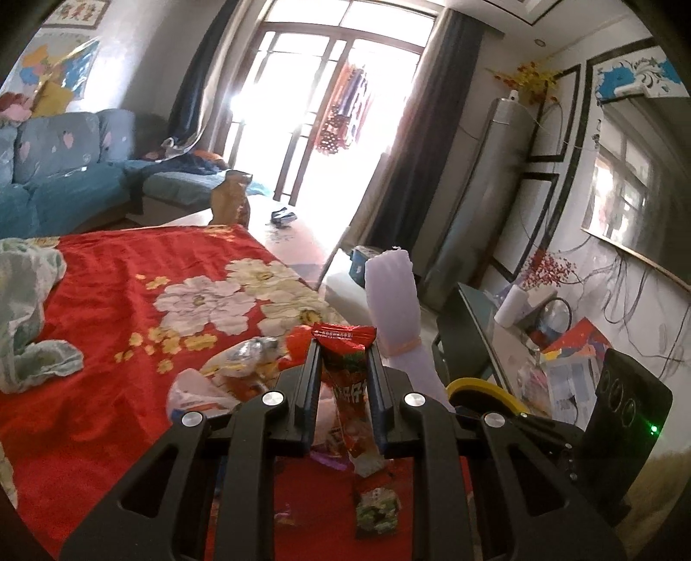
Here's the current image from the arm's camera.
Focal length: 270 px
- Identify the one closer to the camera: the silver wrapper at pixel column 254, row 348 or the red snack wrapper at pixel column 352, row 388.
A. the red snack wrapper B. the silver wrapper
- A
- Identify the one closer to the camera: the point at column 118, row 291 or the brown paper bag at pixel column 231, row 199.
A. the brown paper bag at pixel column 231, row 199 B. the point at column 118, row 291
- B
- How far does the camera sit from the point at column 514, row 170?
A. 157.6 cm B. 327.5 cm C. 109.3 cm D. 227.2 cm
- A
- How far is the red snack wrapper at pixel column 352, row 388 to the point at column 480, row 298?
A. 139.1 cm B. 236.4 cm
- A
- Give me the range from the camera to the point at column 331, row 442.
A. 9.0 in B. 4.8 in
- A
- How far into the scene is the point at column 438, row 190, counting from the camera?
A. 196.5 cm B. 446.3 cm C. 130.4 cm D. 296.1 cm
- A
